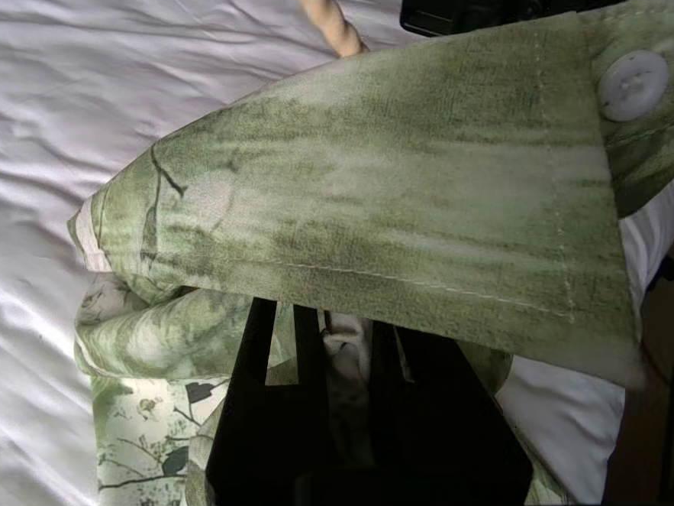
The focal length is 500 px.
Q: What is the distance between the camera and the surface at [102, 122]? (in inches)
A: 15.7
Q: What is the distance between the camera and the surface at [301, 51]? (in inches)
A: 19.9
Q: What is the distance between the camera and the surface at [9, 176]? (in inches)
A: 14.1
